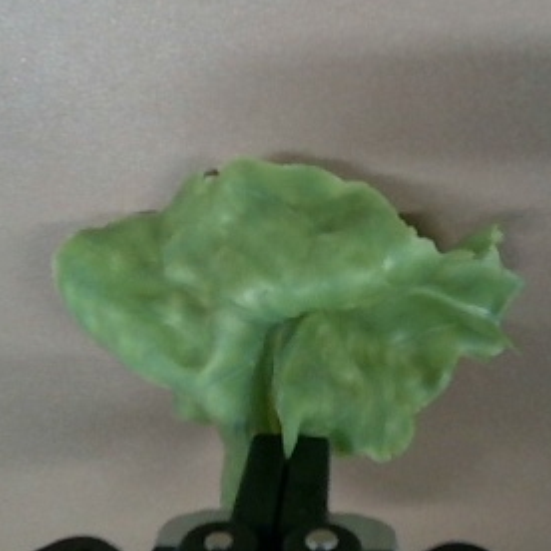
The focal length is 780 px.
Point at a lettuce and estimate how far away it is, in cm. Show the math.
Pixel: (288, 308)
Opposite edges: (231, 163), (373, 458)
Apparent size = sqrt((373 - 231)^2 + (458 - 163)^2) = 327 px
Actual size ≈ 7.2 cm
Distance from the camera = focal length * actual size / apparent size = 780 * 7.2 / 327 = 17.2 cm
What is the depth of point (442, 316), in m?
0.180
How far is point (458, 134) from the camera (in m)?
0.204
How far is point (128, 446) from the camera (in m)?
0.221
